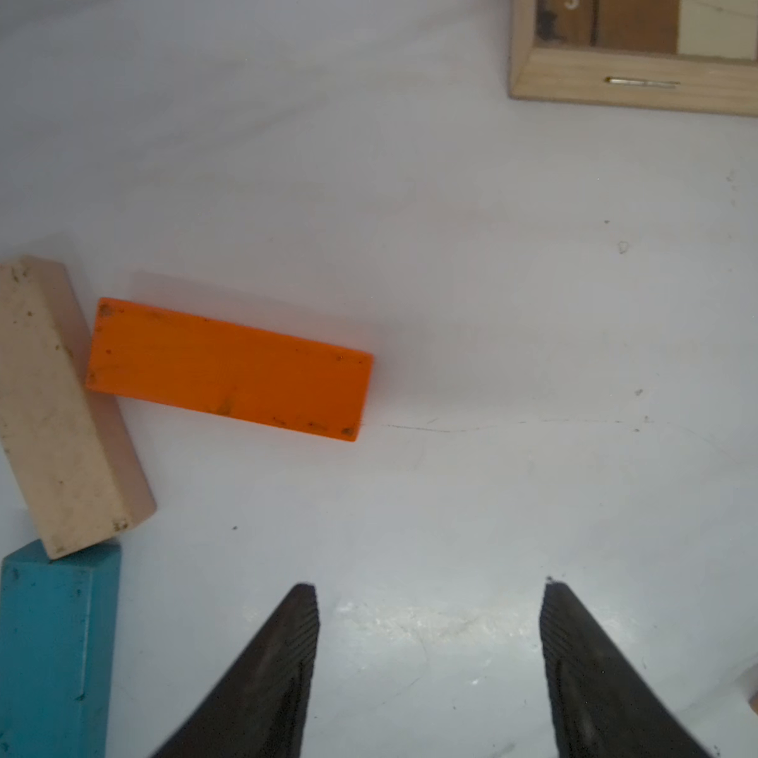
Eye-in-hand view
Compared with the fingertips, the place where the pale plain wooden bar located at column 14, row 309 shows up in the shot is higher.
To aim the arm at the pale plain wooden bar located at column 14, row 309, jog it 13.1 cm left and 4.4 cm up.
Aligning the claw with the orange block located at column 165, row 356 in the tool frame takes 8.7 cm left and 2.9 cm up.
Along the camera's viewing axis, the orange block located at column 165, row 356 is 13.8 cm out.
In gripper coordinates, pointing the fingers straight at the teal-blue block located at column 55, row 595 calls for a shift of 12.4 cm left and 3.8 cm down.
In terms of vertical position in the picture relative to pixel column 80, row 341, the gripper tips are further down.
